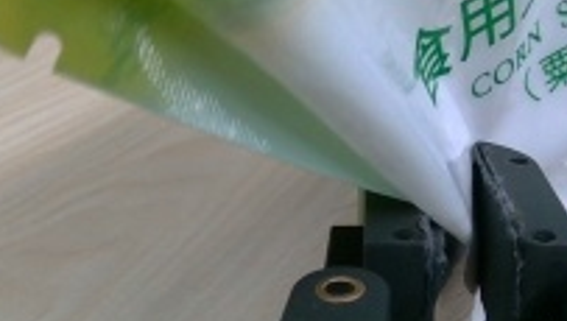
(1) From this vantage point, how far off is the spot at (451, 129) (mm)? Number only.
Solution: 102
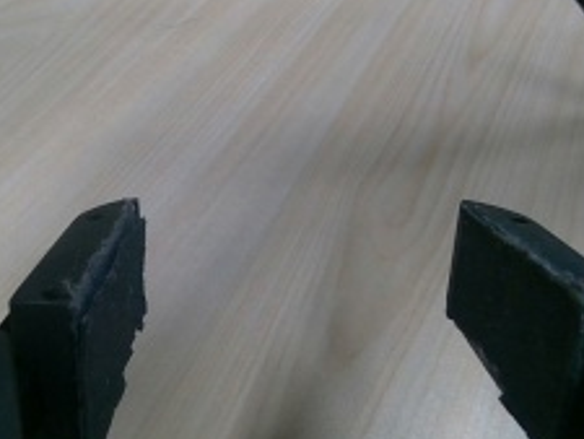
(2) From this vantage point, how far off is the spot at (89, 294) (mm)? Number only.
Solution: 71
